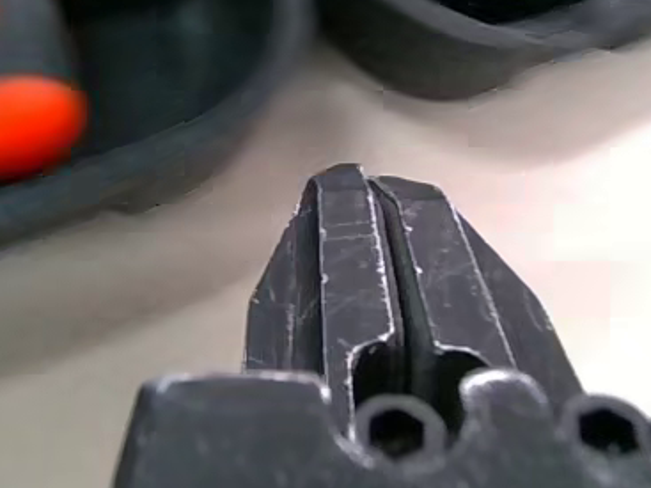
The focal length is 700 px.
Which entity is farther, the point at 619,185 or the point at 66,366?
the point at 619,185

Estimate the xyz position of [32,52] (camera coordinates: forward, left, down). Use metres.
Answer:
(0.101, 0.044, -0.029)

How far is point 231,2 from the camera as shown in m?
0.12

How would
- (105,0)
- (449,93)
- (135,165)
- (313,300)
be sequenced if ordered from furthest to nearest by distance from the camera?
(449,93) > (105,0) > (135,165) > (313,300)

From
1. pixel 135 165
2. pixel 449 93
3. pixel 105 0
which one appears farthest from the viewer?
pixel 449 93

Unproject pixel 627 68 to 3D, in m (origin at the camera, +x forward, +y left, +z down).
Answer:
(0.161, -0.071, -0.041)

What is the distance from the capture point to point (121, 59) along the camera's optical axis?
0.12 metres

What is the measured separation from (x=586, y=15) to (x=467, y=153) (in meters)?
0.04

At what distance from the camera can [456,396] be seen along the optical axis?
0.07 meters

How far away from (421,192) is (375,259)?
0.056 ft

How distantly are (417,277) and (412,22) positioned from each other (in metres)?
0.07

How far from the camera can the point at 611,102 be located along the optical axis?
6.14 inches

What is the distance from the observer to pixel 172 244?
0.12 metres

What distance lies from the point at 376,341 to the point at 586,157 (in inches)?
4.04

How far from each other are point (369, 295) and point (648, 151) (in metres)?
0.11

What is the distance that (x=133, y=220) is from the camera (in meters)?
0.12

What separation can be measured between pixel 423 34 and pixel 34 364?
3.35 inches

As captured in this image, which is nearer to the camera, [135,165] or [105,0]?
[135,165]

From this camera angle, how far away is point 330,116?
5.42 inches

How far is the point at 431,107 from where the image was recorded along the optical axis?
0.472ft

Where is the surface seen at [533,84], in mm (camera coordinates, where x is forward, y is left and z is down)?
(153, -46, -36)

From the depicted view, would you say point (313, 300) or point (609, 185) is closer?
point (313, 300)

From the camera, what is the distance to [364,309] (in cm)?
6.7
